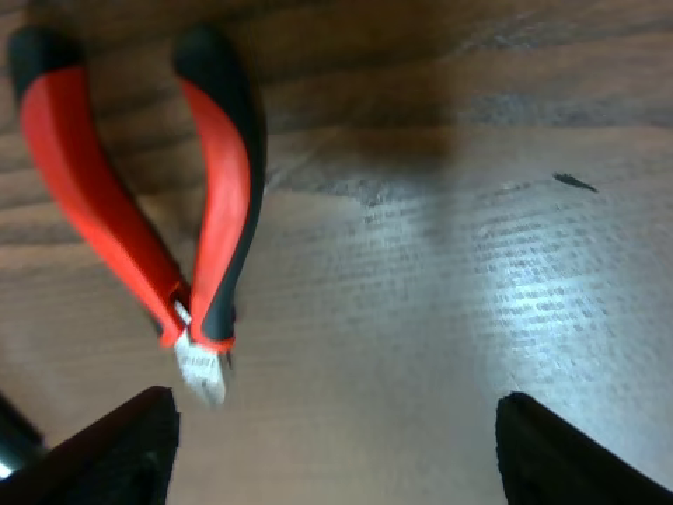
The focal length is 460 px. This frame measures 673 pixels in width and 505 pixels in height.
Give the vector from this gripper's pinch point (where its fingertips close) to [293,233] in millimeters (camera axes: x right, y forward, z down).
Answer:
(-11, 23, -39)

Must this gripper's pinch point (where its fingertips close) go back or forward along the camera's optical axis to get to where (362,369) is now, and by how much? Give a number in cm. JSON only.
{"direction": "forward", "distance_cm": 4.6}

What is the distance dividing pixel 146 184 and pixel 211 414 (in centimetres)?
8.8

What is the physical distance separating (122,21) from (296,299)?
0.078 meters

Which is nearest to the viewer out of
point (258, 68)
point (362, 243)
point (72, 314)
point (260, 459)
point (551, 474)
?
point (551, 474)

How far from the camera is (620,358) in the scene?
129mm

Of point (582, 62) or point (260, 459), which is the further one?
point (260, 459)

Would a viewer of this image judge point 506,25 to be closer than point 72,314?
Yes

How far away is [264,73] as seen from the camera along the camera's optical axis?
9.7 centimetres

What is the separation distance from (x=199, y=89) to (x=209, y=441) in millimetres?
134

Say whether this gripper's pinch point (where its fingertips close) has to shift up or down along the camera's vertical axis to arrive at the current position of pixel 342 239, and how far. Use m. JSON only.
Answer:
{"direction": "up", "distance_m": 0.037}

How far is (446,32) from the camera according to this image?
3.52 inches

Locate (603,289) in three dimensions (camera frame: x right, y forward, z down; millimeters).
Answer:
(69, 117, 10)

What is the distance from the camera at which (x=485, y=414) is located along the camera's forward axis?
147mm

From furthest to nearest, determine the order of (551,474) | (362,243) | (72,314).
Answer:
(72,314), (362,243), (551,474)

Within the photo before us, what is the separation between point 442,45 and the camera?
0.091 metres

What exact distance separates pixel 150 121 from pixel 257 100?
2.6 centimetres

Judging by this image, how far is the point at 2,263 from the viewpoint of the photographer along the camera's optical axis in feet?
0.439

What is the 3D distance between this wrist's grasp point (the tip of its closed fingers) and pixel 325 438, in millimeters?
75

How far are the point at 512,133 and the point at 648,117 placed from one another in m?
0.027

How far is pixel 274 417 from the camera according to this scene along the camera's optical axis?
0.159 metres

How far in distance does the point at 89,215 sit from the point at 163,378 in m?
0.070

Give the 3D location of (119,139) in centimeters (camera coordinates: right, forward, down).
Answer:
(-5.2, 10.9, -2.7)

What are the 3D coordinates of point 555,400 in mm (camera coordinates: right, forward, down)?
(68, 141, 46)

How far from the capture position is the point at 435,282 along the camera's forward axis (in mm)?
121

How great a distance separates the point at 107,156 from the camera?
4.36 inches

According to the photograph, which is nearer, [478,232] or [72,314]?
[478,232]
